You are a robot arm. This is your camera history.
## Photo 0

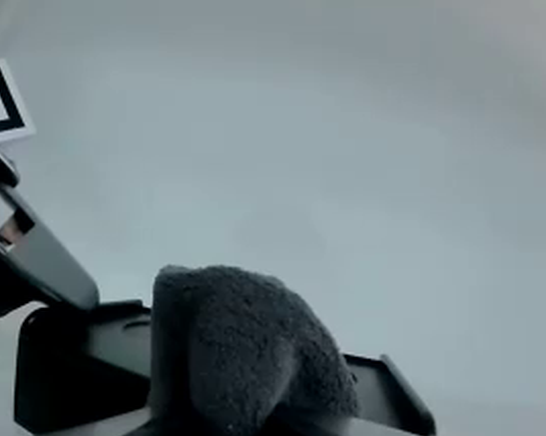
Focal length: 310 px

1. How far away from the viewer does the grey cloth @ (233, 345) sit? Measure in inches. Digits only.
3.5
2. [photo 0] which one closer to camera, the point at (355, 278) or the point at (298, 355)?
point at (298, 355)
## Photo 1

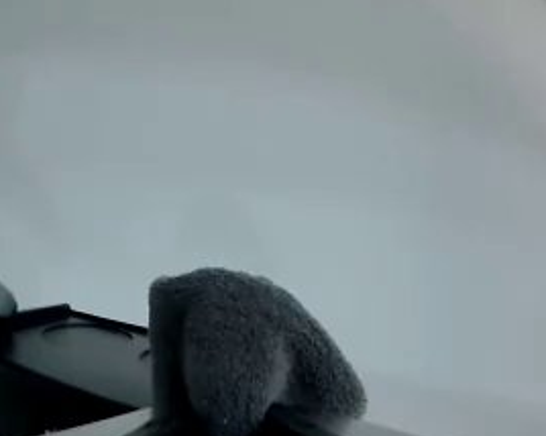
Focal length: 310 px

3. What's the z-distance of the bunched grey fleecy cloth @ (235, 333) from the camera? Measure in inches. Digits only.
3.7
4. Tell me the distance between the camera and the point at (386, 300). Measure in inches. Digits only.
23.4
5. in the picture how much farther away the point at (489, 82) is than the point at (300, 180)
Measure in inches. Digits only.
6.4
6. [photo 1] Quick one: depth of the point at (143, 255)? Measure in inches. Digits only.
20.0
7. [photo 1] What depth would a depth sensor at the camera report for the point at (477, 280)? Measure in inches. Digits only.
25.8
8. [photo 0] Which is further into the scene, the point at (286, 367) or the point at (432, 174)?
point at (432, 174)
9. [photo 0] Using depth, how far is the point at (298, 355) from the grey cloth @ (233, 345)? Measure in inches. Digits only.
0.9
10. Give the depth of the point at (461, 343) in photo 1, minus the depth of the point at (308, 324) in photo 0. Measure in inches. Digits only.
20.7
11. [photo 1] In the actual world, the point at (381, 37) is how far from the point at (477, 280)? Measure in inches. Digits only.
23.5
